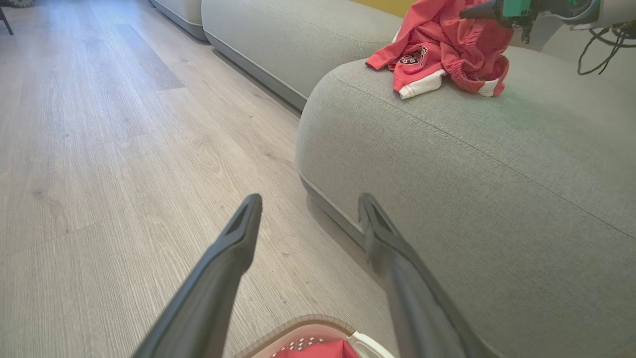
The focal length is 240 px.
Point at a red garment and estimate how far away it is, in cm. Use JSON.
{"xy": [444, 44], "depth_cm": 35.5}
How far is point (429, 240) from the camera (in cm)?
33.8
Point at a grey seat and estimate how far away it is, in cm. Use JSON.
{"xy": [498, 175], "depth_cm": 27.1}
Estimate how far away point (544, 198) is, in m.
0.248
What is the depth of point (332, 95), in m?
0.420
